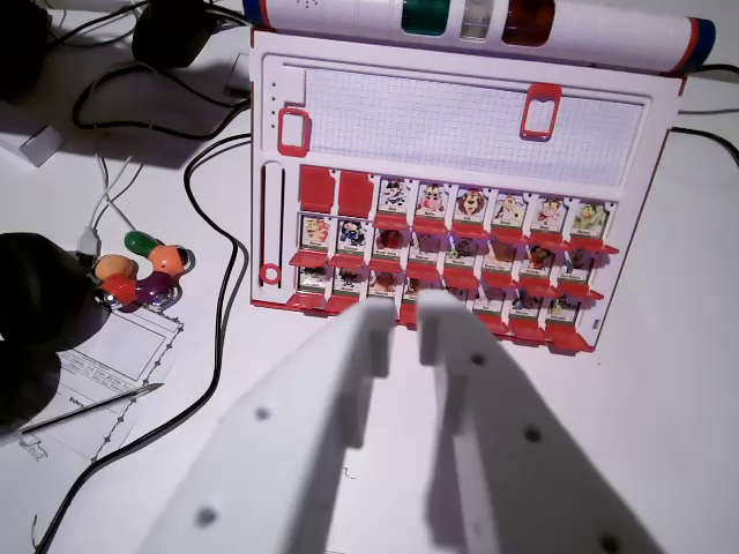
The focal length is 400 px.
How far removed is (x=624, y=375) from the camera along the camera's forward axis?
34.5cm

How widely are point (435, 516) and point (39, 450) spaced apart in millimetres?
311

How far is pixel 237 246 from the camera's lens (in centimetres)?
39.1

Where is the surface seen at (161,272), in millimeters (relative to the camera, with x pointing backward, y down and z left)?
(-360, 10, 188)

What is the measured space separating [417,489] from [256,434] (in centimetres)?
29.1

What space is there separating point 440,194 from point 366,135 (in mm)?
74

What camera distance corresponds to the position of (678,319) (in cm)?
36.9

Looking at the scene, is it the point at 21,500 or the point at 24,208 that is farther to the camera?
the point at 24,208

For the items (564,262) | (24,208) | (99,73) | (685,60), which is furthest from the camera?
(99,73)

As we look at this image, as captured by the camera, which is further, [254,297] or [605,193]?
[254,297]

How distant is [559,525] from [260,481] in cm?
3.8

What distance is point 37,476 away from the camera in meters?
0.303

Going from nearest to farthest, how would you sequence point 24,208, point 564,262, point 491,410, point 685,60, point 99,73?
point 491,410 < point 685,60 < point 564,262 < point 24,208 < point 99,73

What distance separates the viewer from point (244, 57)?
20.10 inches

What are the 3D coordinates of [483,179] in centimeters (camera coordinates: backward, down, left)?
(-31.0, -6.4, -8.7)

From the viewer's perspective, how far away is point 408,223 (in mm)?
323

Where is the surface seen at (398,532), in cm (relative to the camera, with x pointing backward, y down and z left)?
(-29.4, 19.9, -2.1)

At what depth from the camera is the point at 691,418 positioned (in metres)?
0.330

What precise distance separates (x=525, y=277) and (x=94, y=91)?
0.528 m

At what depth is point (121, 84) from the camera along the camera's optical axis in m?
0.483

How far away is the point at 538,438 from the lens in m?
0.060

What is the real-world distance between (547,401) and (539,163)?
7.65 inches
